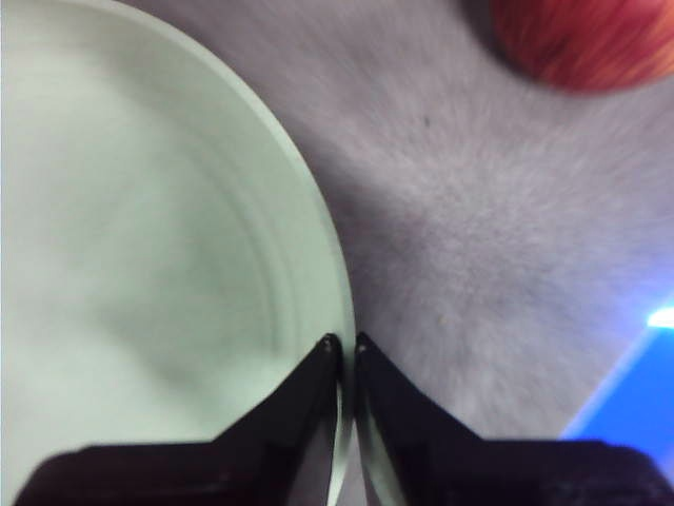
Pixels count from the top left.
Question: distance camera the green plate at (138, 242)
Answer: 161 mm

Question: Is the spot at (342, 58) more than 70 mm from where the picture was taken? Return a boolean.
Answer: true

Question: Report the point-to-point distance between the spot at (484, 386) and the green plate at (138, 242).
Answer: 125 mm

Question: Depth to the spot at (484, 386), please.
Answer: 160 mm

